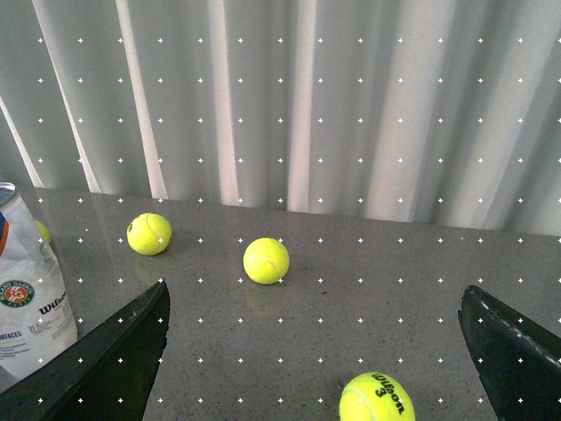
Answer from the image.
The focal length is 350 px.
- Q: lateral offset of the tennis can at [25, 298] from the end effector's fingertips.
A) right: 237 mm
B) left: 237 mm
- B
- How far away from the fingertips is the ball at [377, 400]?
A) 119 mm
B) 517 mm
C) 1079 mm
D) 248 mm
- D
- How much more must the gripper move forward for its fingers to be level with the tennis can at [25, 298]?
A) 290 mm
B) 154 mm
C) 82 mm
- B
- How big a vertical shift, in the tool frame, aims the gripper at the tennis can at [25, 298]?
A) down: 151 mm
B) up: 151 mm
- A
